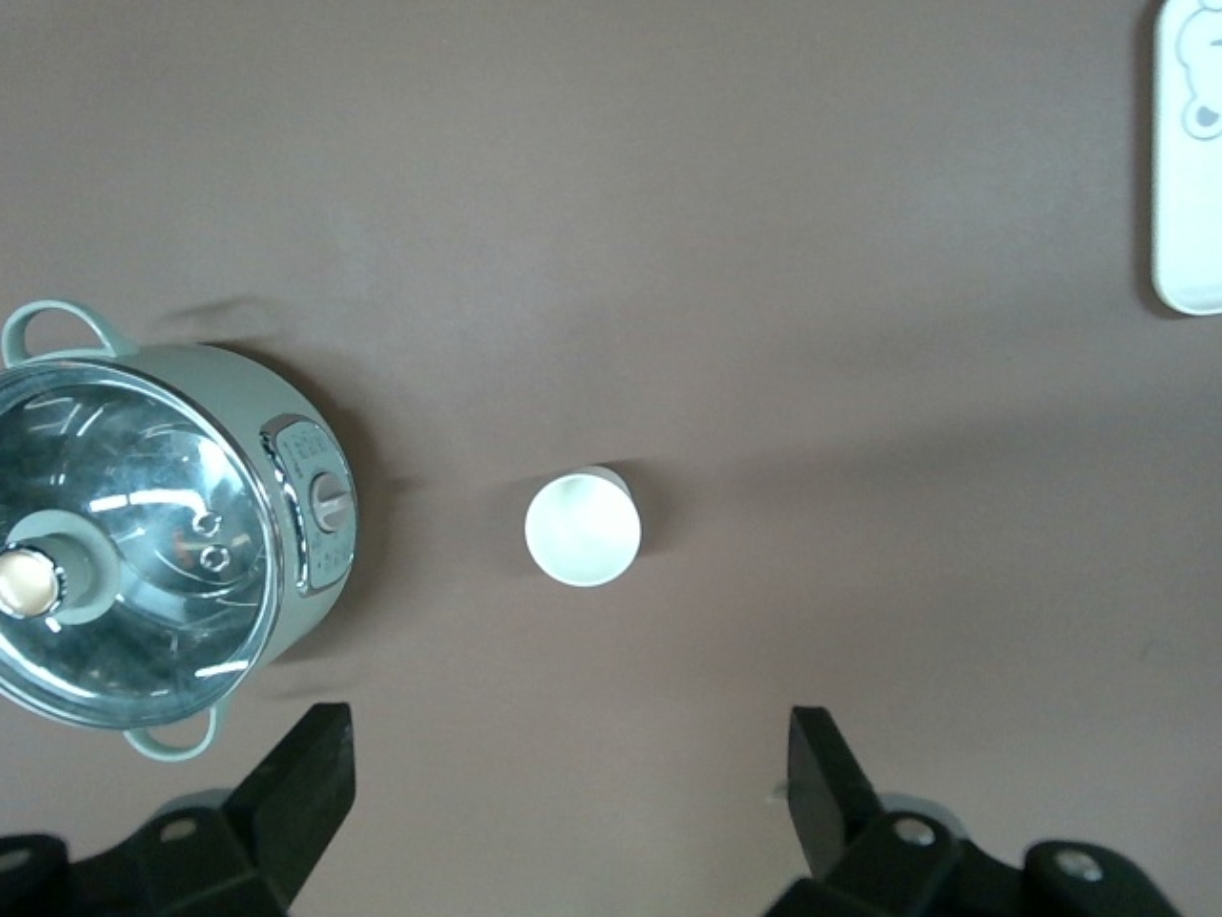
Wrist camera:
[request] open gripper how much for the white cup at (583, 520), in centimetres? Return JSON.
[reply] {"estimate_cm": 7.7}
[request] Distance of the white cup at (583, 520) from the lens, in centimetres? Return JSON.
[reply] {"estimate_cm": 50.3}
